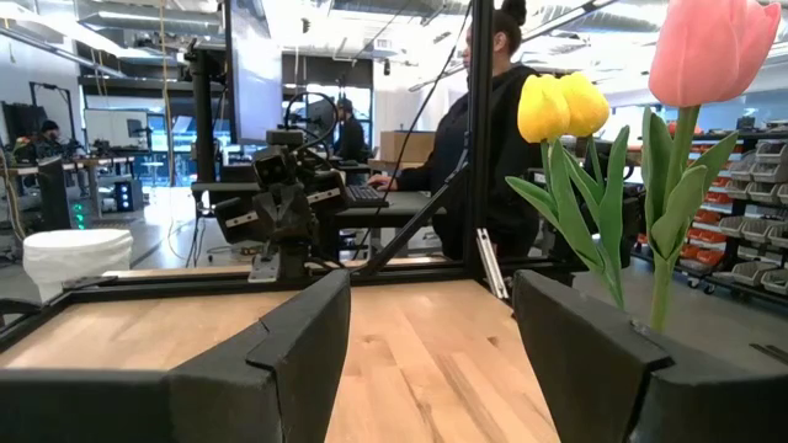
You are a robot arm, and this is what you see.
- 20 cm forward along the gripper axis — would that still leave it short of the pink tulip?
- No
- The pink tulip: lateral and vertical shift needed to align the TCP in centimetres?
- Right: 11.5 cm, up: 7.4 cm
